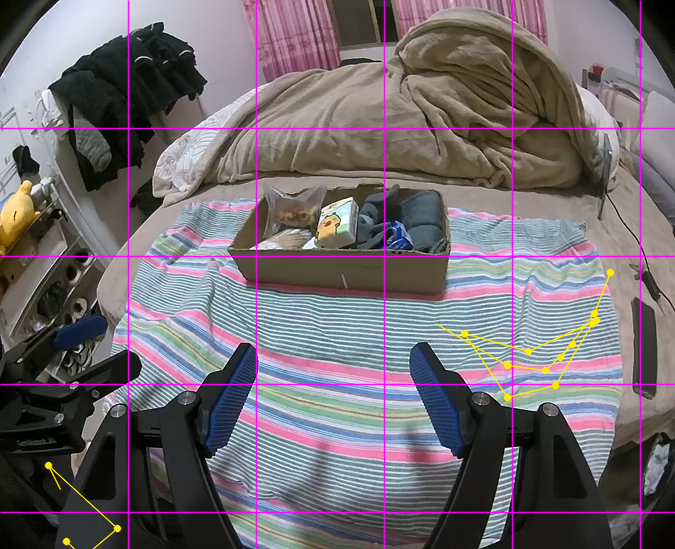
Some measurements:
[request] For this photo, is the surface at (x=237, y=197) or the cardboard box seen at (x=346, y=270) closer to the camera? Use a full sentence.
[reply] When the surface at (x=237, y=197) and the cardboard box seen at (x=346, y=270) are compared by distance to the camera, the closer is the cardboard box seen at (x=346, y=270).
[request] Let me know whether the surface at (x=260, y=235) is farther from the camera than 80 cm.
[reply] no
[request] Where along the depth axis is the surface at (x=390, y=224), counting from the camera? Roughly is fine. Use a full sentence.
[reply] The estimated depth of the surface at (x=390, y=224) from the camera is 31 cm.
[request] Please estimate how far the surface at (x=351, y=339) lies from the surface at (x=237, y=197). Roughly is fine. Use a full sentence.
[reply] The direct distance between the surface at (x=351, y=339) and the surface at (x=237, y=197) works out to 48 cm.
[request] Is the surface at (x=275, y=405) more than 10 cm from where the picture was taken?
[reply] yes
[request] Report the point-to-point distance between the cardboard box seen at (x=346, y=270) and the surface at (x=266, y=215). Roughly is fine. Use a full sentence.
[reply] The actual distance between the cardboard box seen at (x=346, y=270) and the surface at (x=266, y=215) is close to 17 cm.
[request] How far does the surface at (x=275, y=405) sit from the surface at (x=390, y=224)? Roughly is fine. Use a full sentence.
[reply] Taking depth into account, the surface at (x=390, y=224) and the surface at (x=275, y=405) are 25 cm apart.
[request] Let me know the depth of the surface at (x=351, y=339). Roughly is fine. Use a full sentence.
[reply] From the lens, the surface at (x=351, y=339) is about 26 cm away.
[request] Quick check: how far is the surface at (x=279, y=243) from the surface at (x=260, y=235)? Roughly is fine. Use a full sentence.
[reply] The actual distance between the surface at (x=279, y=243) and the surface at (x=260, y=235) is close to 6 cm.
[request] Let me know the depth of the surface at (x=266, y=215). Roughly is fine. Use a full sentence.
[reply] Relative to the camera, the surface at (x=266, y=215) sits at a depth of 38 cm.
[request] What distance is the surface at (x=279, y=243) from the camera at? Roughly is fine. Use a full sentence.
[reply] The estimated depth of the surface at (x=279, y=243) from the camera is 32 cm.
